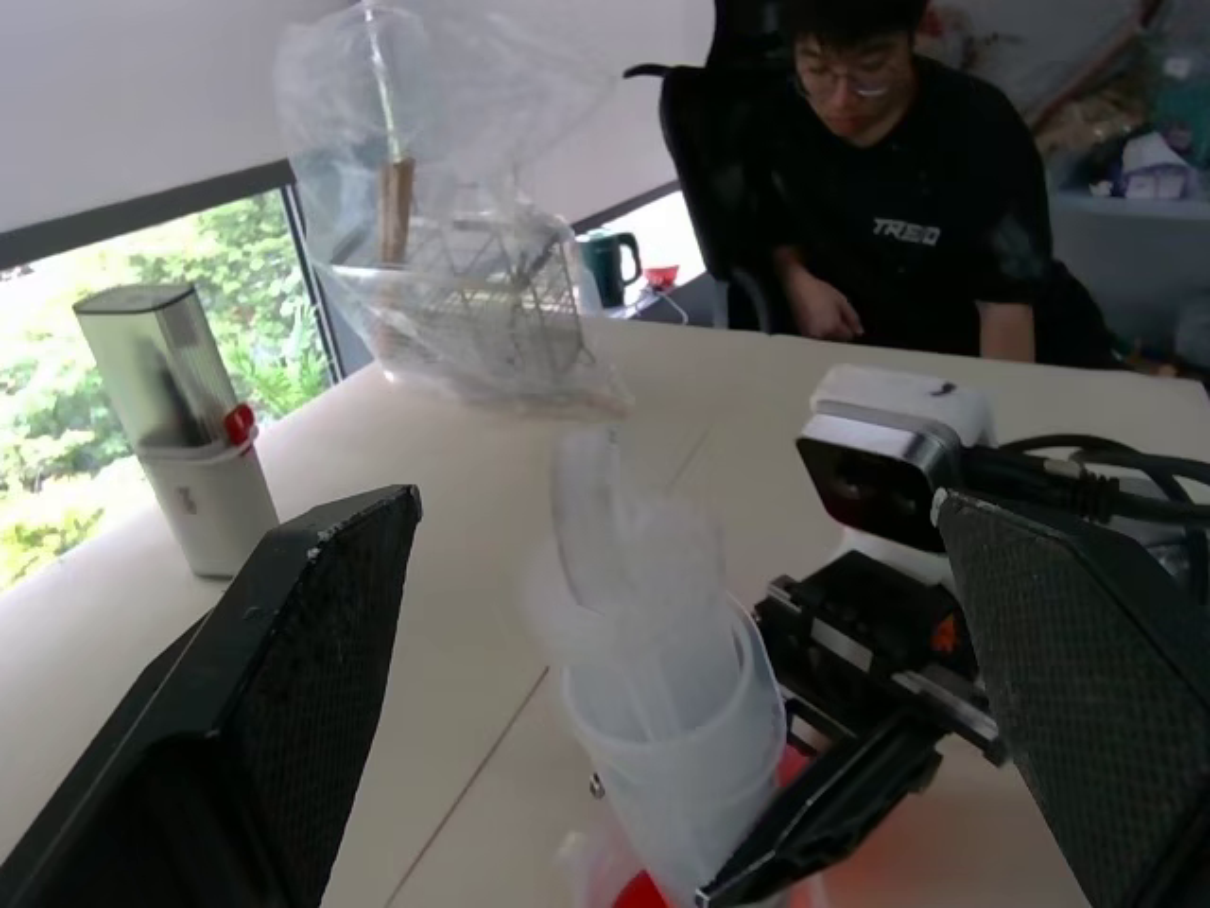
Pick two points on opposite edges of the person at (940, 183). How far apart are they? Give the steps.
Physical size: about 38.0 cm
Edges: (757, 183), (1044, 183)
Apparent size = 1044 - 757 = 287 px
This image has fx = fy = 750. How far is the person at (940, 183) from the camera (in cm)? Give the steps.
Distance from the camera = focal length * physical size / apparent size = 750 * 38.0 / 287 = 99.3 cm
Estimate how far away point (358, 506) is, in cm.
9.0
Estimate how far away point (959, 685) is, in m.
0.209
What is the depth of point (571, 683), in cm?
16.3
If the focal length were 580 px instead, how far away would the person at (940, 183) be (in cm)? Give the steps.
Distance from the camera = focal length * physical size / apparent size = 580 * 38.0 / 287 = 76.8 cm
